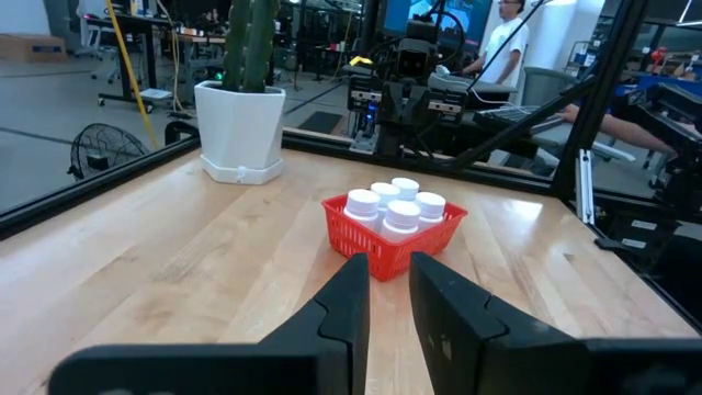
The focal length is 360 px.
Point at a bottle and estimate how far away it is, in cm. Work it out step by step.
Location: (400, 223)
Opposite edges: (384, 219), (417, 225)
Size in pixels = √((417 - 384)² + (225 - 219)²) = 34 px
Actual size ≈ 3.5 cm
Distance = focal length × actual size / size in pixels = 360 × 3.5 / 34 = 37.1 cm
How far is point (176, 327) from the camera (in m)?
0.29
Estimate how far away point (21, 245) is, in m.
0.35
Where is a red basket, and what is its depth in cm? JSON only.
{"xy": [354, 239], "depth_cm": 38.5}
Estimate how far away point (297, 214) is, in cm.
49.4
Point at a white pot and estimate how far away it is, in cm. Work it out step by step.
Location: (239, 116)
Opposite edges: (237, 182), (240, 92)
Size in pixels = √((240 - 237)² + (182 - 92)²) = 90 px
Actual size ≈ 13.7 cm
Distance = focal length × actual size / size in pixels = 360 × 13.7 / 90 = 54.8 cm
